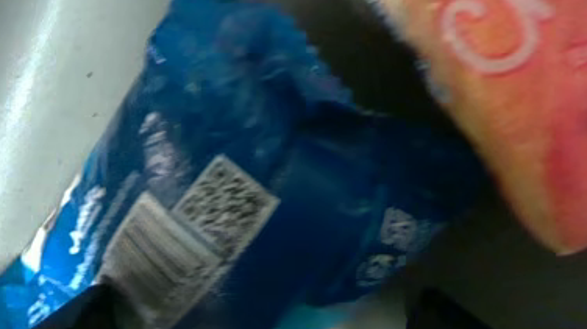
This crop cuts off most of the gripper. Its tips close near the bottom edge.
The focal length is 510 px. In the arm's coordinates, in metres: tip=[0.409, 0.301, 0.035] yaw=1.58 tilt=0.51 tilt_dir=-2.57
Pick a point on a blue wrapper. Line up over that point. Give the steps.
Blue wrapper: at (258, 198)
Where the gripper would land: (255, 314)
Gap right in the picture: about 0.005 m
Gap up in the picture: about 0.025 m
Picture right, in the arm's axes = (cos(yaw), sin(yaw)) = (cos(1.58), sin(1.58)) = (-0.009, 1.000)
Picture up, in the arm's axes = (-sin(yaw), cos(yaw)) = (-1.000, -0.009)
Move = gap right * picture right + gap up * picture up = 0.005 * (-0.009, 1.000) + 0.025 * (-1.000, -0.009) = (-0.025, 0.005) m
New position = tip + move = (0.409, 0.301) + (-0.025, 0.005) = (0.384, 0.306) m
Length of the move = sqrt((-0.025)^2 + 0.005^2) = 0.025 m
Lined up before moving (within 0.02 m)? 0.025 >= 0.02, so no
